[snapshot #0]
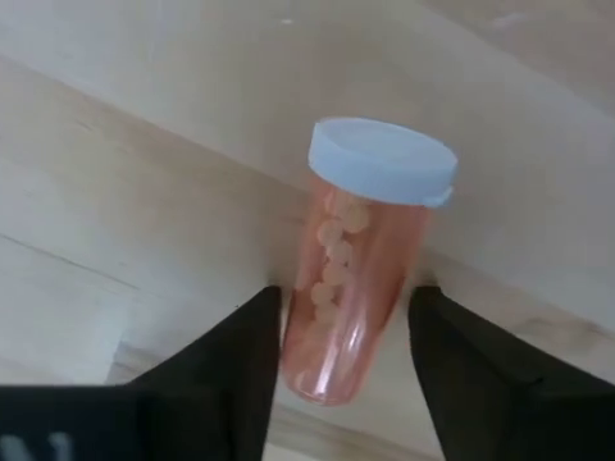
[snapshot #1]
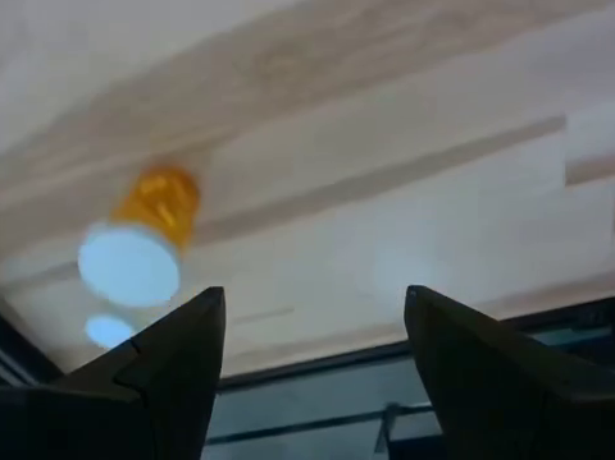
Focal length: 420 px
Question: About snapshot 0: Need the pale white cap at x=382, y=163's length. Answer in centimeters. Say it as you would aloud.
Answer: Three centimetres.

